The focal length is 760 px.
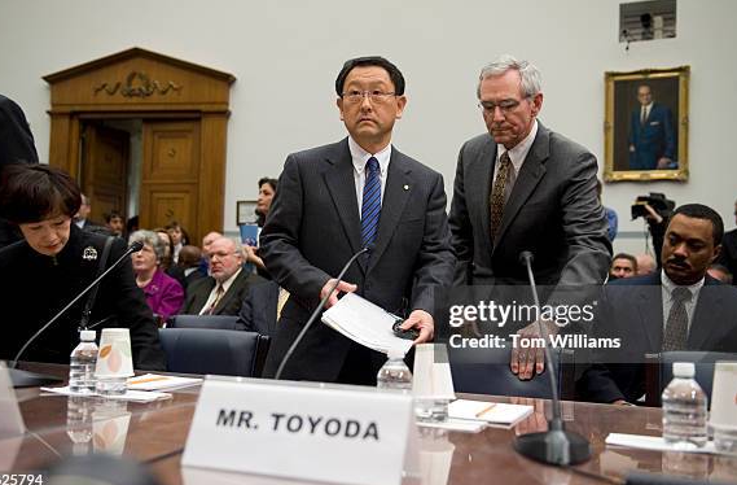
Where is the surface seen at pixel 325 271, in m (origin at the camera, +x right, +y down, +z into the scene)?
(-0.13, 0.09, 2.25)

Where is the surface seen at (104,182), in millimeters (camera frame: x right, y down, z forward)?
(-3212, -732, 9189)

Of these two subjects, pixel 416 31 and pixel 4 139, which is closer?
pixel 4 139

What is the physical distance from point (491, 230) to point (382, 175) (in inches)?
16.2

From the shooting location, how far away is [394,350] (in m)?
1.54

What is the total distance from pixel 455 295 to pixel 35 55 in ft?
25.6

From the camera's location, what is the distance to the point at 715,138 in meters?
6.72

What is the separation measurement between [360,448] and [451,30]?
703 cm

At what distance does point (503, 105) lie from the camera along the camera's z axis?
7.61 feet

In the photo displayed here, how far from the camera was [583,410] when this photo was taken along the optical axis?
1.70m

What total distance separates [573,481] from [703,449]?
1.20ft

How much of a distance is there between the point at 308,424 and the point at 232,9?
25.5 ft

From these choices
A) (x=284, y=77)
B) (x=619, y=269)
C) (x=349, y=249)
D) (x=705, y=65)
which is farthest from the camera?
(x=284, y=77)

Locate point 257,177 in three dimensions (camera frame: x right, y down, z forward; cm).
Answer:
(-118, -69, 804)

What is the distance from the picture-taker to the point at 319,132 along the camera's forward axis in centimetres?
788

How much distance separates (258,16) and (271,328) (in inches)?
200

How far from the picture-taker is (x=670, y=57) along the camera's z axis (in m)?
6.87

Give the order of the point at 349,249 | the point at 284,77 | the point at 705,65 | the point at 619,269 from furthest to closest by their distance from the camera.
the point at 284,77, the point at 705,65, the point at 619,269, the point at 349,249

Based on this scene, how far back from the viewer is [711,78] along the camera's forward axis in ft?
22.1

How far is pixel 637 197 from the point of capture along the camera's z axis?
6.46m

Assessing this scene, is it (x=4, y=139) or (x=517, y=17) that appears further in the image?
(x=517, y=17)

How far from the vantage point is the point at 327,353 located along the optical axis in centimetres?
218
